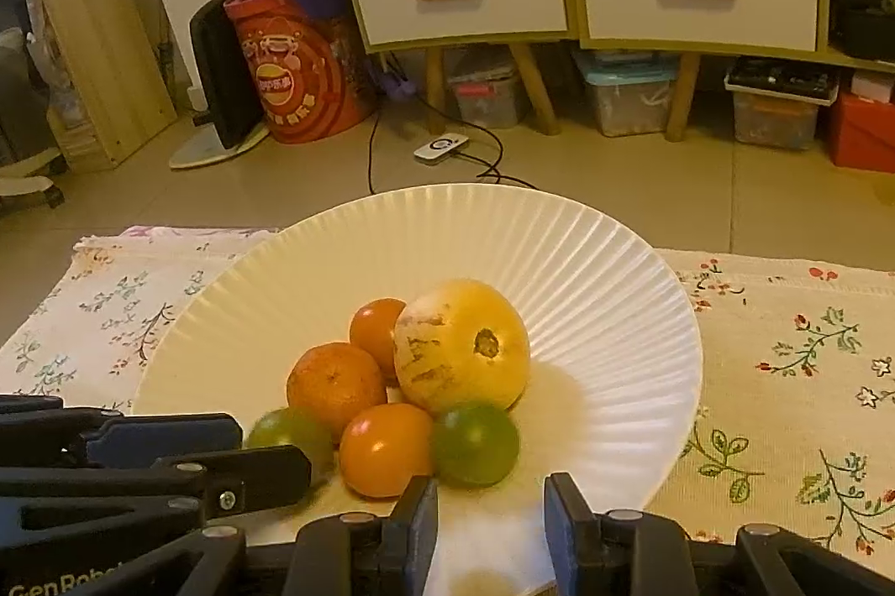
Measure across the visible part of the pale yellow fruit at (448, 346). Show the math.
True size ≈ 4.7 cm
Opposite edges: (395, 351), (528, 340)
Size in the image = √((528 − 395)² + (351 − 340)²) = 133 px
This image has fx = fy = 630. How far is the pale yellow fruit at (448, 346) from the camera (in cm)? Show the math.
Depth = focal length × true size / size in the image = 630 × 4.7 / 133 = 22.3 cm
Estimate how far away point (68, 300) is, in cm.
36.2
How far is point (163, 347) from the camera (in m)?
0.24
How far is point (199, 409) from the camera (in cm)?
22.8
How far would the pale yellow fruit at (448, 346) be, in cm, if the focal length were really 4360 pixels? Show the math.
Depth = focal length × true size / size in the image = 4360 × 4.7 / 133 = 154.1 cm
